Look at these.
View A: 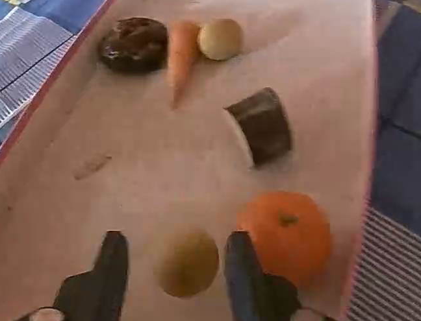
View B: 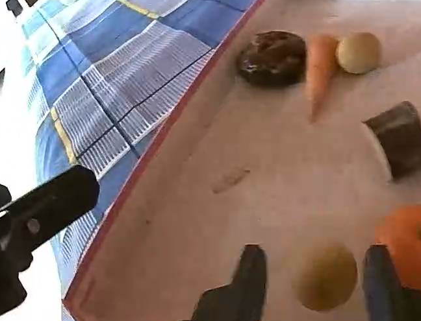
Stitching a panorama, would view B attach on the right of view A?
no
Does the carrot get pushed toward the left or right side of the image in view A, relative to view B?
left
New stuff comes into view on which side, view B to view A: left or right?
right
